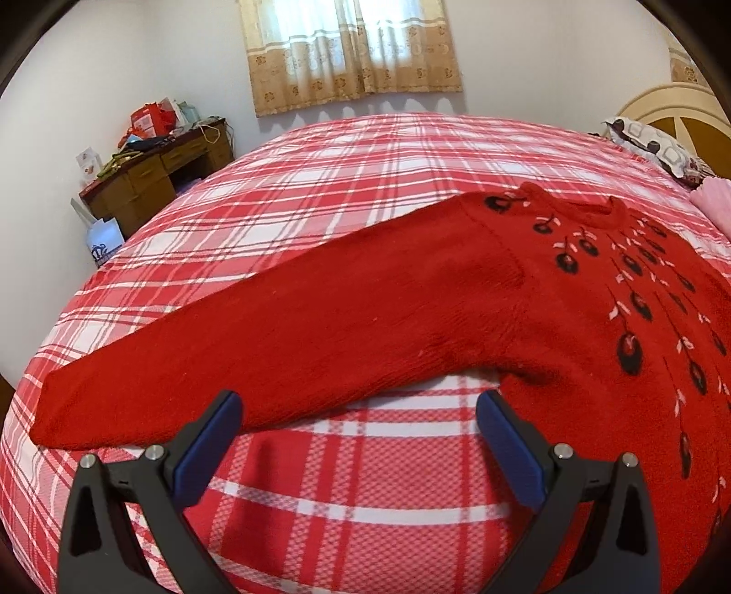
pixel [151, 414] camera depth = 12.9 cm.
pixel [286, 126] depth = 176.6 cm.
pixel [124, 313] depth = 21.3 cm.
depth of pixel [262, 431] = 12.6 cm.
